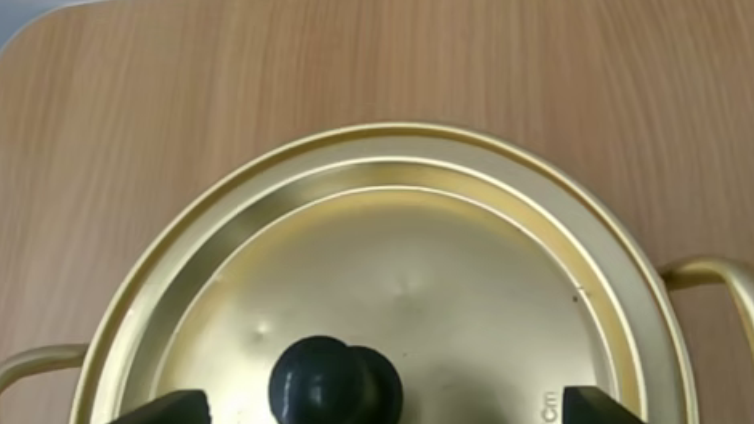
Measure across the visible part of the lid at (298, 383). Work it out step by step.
Physical size: about 16.6 cm
Endpoints: (81, 383), (690, 383)
Size in pixels = 690 - 81 = 609 px
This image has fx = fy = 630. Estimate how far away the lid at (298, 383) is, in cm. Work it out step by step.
Distance = focal length * physical size / size in pixels = 630 * 16.6 / 609 = 17.2 cm
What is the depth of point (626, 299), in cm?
15.6
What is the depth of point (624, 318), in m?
0.15
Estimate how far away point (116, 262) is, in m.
0.28
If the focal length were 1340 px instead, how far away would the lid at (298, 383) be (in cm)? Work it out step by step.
Distance = focal length * physical size / size in pixels = 1340 * 16.6 / 609 = 36.5 cm
